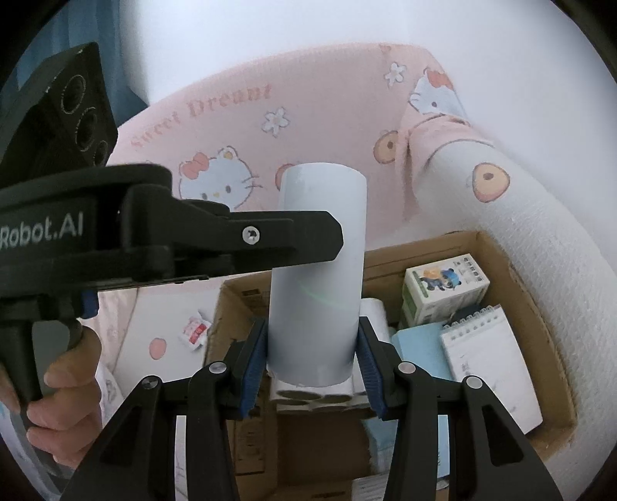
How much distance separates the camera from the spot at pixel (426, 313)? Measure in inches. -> 8 inches from the camera.
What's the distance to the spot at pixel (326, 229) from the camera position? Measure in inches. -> The camera is 3 inches from the spot at pixel (326, 229).
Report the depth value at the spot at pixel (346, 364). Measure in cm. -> Its depth is about 10 centimeters.
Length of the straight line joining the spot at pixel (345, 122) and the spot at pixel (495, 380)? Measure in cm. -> ~45 centimeters
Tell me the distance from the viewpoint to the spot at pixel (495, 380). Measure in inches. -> 5 inches, roughly.
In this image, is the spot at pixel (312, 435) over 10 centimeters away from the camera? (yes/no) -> Yes.
